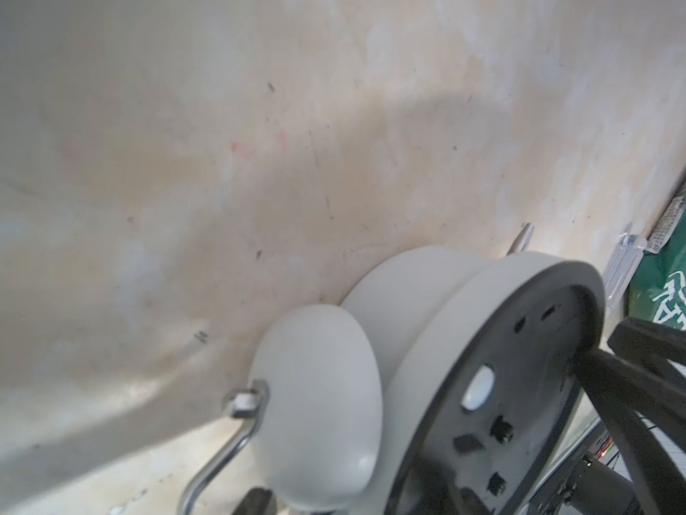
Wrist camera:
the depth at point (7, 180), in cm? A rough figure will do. 6 cm, roughly.
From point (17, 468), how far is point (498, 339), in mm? approx 114 mm
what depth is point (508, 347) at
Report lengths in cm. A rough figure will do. Roughly 9 cm.
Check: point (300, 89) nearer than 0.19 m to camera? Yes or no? yes
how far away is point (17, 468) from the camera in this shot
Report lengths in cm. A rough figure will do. Estimated at 7 cm.
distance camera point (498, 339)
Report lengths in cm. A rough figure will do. I'd estimate 8 cm.
